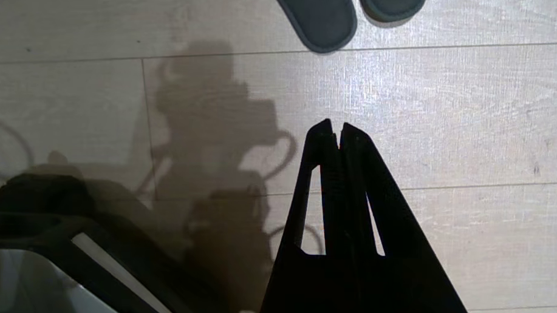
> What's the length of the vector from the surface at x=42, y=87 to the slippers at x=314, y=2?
About 379 millimetres.
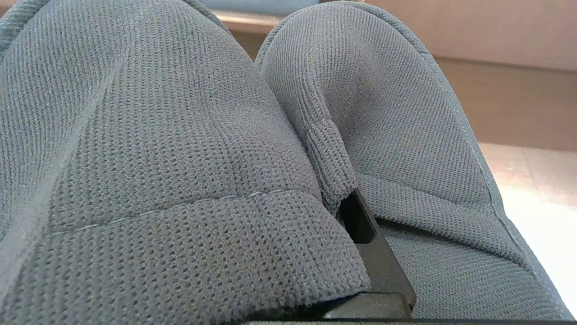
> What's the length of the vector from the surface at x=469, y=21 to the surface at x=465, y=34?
About 49 millimetres.
